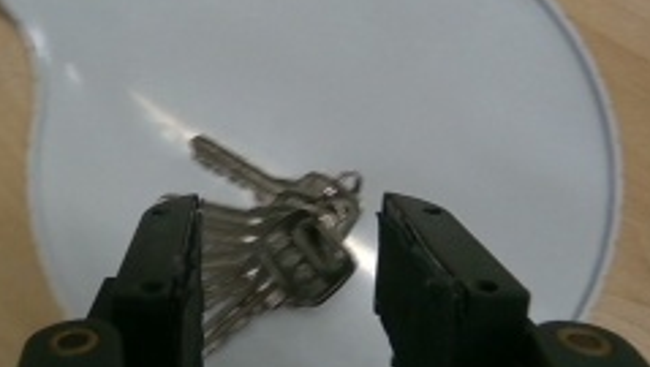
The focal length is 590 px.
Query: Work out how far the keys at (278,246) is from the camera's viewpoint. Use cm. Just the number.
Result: 16.5
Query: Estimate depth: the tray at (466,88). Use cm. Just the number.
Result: 18.4
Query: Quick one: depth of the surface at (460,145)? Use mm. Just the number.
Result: 179
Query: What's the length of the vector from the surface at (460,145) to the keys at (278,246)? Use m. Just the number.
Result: 0.061
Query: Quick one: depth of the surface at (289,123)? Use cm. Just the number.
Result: 17.7
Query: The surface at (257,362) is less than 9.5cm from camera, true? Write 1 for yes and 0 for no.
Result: 0
